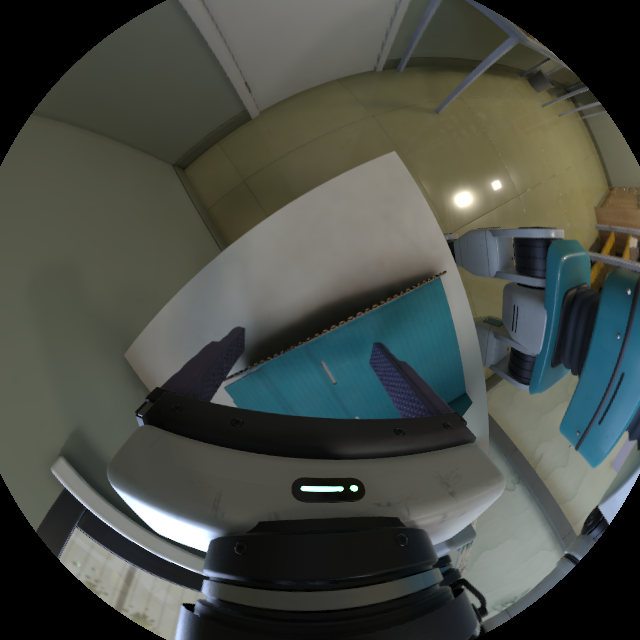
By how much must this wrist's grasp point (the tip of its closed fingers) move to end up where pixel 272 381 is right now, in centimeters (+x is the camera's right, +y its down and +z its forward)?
(-4.8, 5.0, 4.7)

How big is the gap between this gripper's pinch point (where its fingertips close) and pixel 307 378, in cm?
6.3

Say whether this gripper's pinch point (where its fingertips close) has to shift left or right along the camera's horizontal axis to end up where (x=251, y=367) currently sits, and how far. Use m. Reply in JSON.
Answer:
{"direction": "left", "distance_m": 0.053}

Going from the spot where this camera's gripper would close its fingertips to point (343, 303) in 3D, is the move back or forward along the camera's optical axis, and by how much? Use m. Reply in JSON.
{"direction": "forward", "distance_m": 0.020}

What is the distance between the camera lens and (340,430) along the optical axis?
68 mm

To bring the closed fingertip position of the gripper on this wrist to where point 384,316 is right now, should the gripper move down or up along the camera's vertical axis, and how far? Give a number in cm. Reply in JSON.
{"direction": "up", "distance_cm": 3.0}

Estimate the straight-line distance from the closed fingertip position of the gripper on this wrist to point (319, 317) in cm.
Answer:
3.9

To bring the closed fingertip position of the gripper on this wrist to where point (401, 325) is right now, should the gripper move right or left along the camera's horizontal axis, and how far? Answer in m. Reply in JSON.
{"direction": "right", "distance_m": 0.103}

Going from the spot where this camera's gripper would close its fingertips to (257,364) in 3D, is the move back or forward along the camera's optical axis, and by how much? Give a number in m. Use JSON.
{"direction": "back", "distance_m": 0.020}

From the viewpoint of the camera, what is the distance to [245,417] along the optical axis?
0.07 m

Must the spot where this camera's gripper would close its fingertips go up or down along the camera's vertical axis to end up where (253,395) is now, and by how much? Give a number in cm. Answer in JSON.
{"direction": "down", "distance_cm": 7.3}

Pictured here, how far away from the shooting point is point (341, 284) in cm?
22.0

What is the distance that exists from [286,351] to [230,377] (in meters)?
0.07

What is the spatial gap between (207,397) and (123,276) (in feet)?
1.51

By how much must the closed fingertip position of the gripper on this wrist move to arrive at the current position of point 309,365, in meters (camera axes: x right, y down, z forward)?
(-0.002, 0.027, 0.039)

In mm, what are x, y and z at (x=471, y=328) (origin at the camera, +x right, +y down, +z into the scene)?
(202, 11, 235)

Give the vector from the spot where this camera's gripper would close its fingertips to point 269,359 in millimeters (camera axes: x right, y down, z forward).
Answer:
(-34, 9, -23)

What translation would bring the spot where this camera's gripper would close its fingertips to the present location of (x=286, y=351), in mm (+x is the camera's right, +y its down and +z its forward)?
(-18, 1, -27)

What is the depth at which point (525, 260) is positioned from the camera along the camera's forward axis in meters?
0.28
